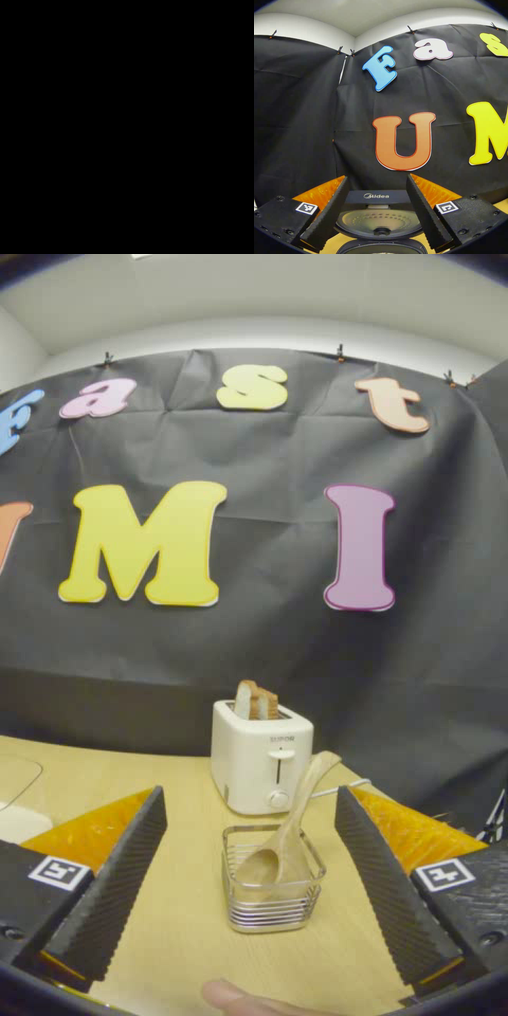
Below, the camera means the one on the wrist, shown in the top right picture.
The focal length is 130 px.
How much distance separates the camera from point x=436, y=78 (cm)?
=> roughly 49.0 cm
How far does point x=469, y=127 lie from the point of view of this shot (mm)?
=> roughly 387 mm
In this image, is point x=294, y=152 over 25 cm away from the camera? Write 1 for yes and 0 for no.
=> 1
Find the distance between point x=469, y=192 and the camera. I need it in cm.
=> roughly 33.1 cm
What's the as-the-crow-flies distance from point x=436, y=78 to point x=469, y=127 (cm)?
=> roughly 29.6 cm
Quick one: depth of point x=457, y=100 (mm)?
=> roughly 425 mm
